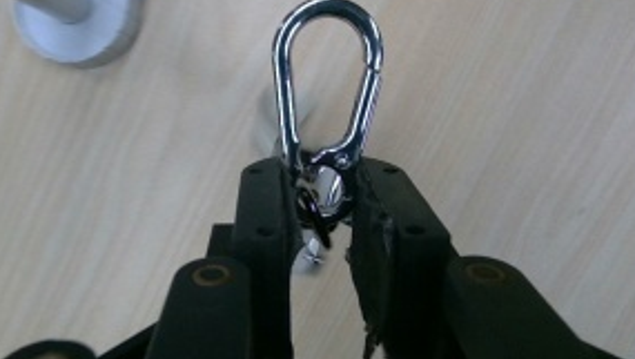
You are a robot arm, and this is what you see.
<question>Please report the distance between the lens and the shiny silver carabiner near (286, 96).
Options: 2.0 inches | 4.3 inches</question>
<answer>4.3 inches</answer>
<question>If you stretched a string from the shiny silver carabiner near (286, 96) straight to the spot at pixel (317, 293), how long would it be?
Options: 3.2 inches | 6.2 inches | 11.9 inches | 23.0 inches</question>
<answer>6.2 inches</answer>
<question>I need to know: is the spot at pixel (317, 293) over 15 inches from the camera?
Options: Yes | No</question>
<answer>No</answer>
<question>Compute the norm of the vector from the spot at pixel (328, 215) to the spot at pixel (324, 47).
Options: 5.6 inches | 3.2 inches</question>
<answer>5.6 inches</answer>
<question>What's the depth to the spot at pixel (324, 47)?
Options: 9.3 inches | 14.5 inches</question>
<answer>9.3 inches</answer>
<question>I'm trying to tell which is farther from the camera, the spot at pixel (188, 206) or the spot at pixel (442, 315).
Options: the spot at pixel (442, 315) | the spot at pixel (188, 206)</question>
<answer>the spot at pixel (188, 206)</answer>
